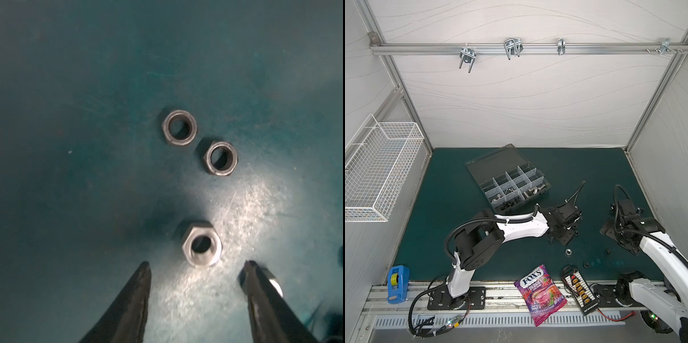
### The silver nut near (201, 244) within 53 mm of the fingers' ends? Answer yes or no.
yes

